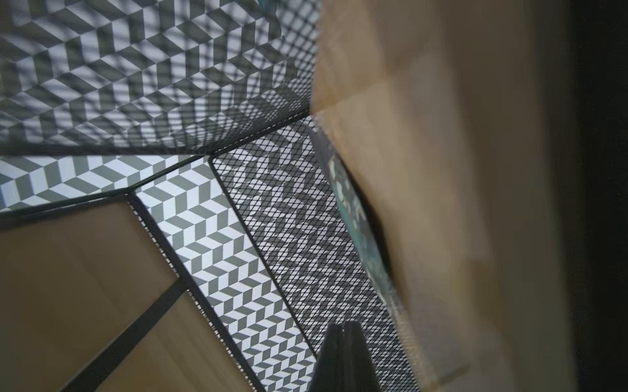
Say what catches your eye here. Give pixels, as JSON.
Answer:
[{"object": "teal patterned flat sachet", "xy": [360, 231]}]

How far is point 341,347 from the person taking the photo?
0.07 metres

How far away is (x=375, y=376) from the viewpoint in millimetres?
60

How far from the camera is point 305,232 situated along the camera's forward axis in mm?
302
